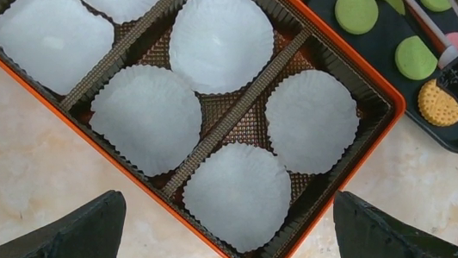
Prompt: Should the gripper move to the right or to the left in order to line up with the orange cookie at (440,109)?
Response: Right

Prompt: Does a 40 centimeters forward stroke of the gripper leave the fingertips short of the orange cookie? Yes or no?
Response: No

